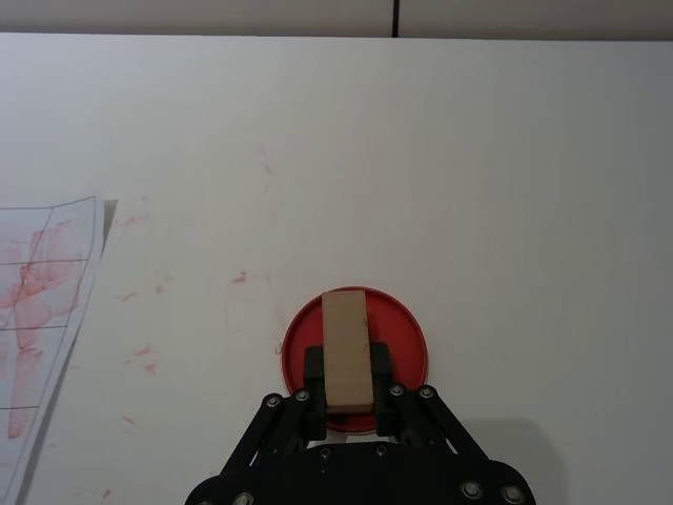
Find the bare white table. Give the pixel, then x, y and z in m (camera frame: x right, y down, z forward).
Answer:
(504, 190), at (0.097, -0.036, 0.241)

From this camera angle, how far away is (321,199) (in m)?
0.245

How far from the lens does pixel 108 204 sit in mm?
250

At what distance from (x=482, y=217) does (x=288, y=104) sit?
0.149m

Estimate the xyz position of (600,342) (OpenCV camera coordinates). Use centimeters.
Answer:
(12.5, 4.3, 19.5)

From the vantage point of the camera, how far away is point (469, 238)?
0.744 ft

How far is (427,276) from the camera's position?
216 millimetres

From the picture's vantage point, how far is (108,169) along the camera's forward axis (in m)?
0.262

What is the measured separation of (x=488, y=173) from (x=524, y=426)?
0.466 feet

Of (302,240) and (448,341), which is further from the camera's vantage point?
(302,240)

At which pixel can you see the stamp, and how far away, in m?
(345, 322), 0.169 m

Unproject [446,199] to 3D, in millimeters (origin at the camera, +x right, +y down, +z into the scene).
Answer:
(63, -31, 240)

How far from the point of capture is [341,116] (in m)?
0.275

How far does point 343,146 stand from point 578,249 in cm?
14.8

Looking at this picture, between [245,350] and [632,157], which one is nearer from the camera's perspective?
[245,350]

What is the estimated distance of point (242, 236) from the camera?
9.26 inches

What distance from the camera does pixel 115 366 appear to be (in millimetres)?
198

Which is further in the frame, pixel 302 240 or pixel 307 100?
pixel 307 100

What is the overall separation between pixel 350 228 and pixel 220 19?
0.769ft
